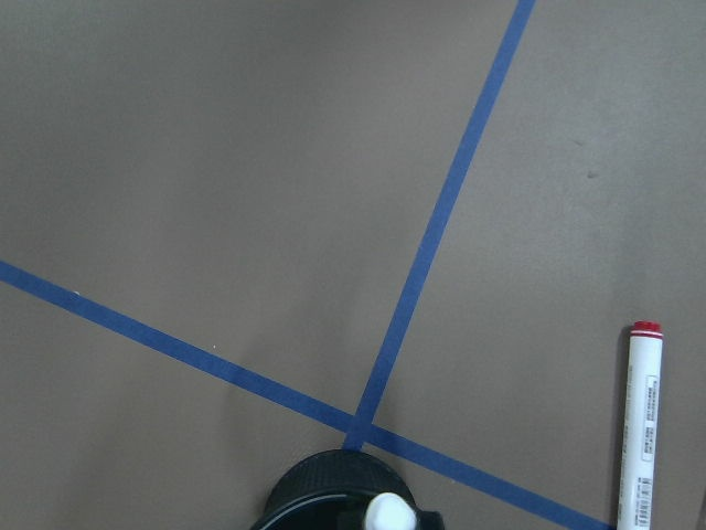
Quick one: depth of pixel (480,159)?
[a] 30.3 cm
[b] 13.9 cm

[a]

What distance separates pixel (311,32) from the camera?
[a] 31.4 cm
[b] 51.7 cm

[a]

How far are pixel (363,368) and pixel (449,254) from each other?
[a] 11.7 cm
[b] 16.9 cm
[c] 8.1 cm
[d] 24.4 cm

[c]

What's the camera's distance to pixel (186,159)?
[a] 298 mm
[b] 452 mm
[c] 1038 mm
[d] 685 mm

[a]

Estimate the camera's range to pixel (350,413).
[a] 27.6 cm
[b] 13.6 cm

[a]

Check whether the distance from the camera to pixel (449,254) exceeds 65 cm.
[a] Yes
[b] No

[b]

